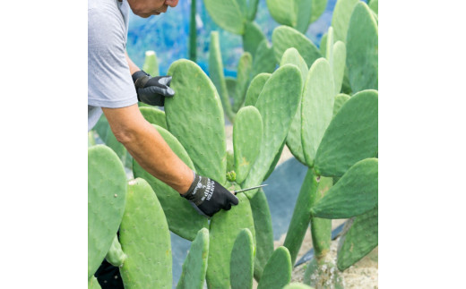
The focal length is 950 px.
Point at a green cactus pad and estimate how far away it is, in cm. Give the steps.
Pixel: (104, 202)
Opposite edges: (90, 277), (107, 147)
Size in the image = sqrt((107 - 90)^2 + (277 - 147)^2) = 131 px
Actual size ≈ 37.5 cm
Depth = focal length * actual size / size in the image = 950 * 37.5 / 131 = 271.9 cm
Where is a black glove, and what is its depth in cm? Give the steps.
Pixel: (210, 195)
Opposite edges: (189, 187), (235, 205)
Size in the image = sqrt((235 - 189)^2 + (205 - 187)^2) = 49 px
Actual size ≈ 16.5 cm
Depth = focal length * actual size / size in the image = 950 * 16.5 / 49 = 319.9 cm
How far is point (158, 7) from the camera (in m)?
3.306
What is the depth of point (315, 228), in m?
3.915
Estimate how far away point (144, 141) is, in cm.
311.5
